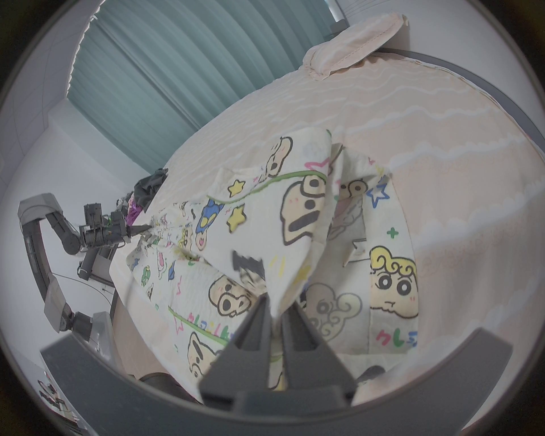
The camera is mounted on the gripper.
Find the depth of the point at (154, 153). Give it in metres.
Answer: 1.734
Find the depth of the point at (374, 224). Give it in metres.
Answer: 0.096
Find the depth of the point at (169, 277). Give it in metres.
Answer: 0.145
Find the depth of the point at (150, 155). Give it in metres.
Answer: 1.764
